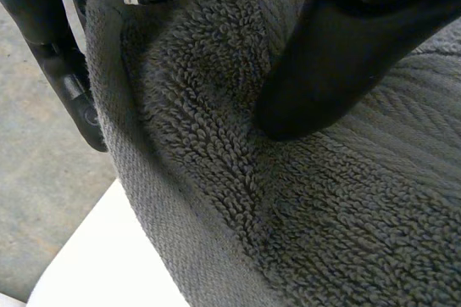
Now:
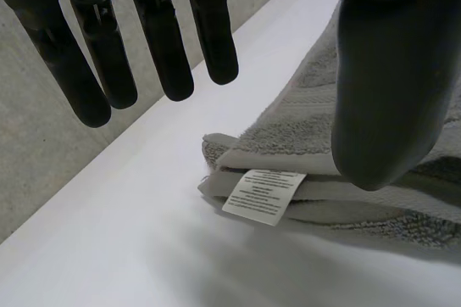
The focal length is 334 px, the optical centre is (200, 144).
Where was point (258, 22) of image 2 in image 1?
out of view
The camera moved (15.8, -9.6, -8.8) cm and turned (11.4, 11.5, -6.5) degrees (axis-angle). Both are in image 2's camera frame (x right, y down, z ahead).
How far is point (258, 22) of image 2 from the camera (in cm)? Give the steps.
Same point in image 1: out of view, so can't triangulate
Estimated depth ≈ 73.3 cm
